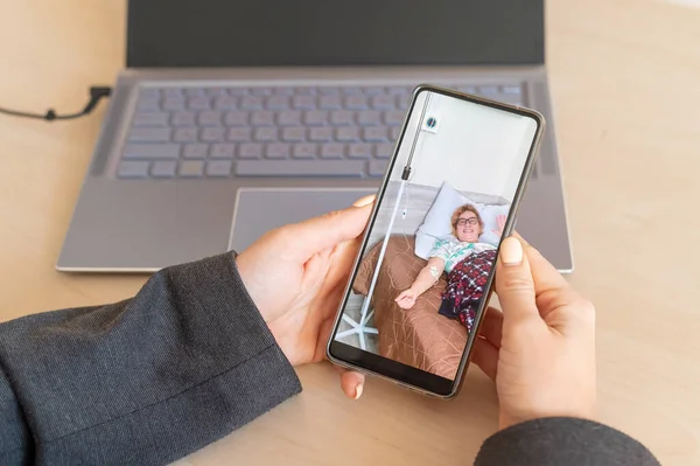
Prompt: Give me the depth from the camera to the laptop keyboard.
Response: 0.740 metres

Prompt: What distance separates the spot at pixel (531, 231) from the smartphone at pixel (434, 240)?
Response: 0.095 metres

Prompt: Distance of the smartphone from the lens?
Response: 0.598 metres

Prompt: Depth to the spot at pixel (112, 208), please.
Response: 0.705 metres

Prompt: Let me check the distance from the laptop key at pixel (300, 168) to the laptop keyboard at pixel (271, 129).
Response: 0.044 metres

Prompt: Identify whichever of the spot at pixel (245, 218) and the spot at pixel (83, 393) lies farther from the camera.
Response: the spot at pixel (245, 218)

